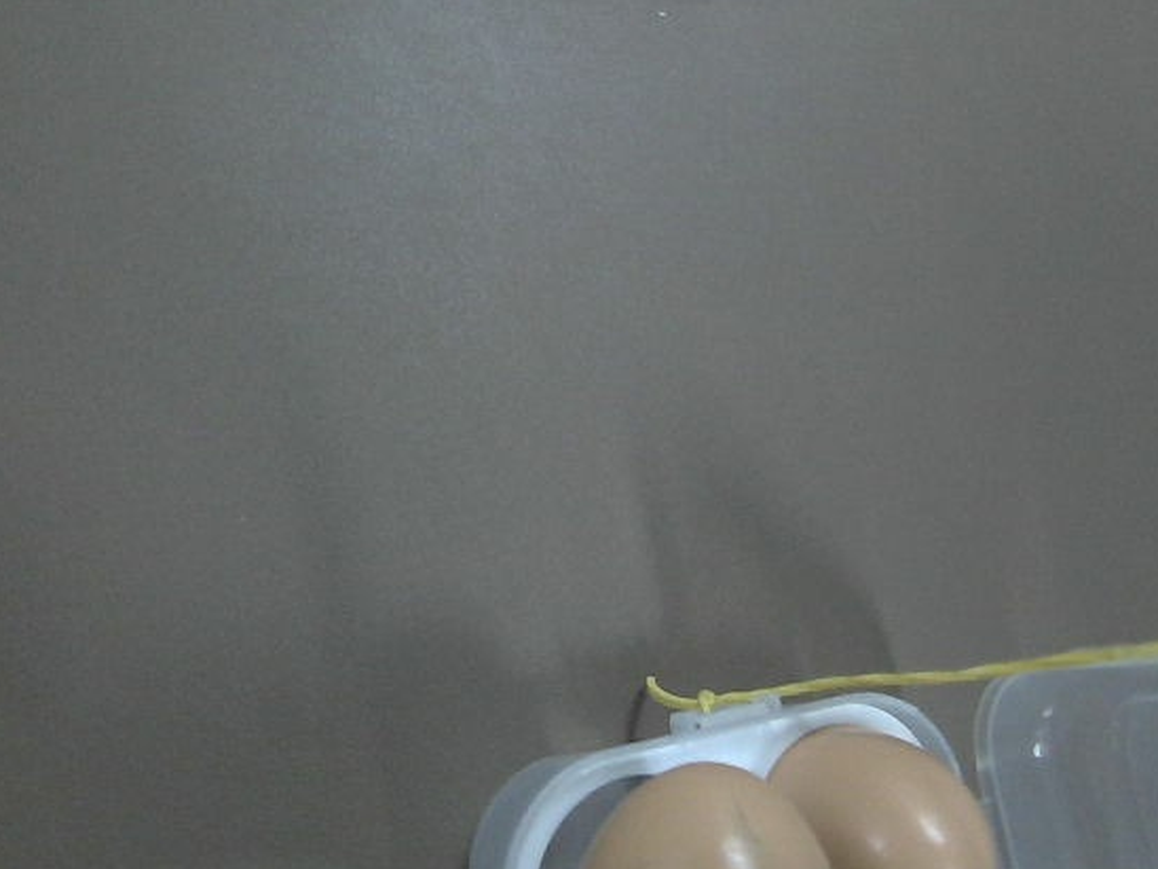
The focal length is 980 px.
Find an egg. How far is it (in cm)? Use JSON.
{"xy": [702, 857], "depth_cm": 14.3}
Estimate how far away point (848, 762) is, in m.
0.191
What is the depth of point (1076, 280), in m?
0.323
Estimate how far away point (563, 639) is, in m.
0.224
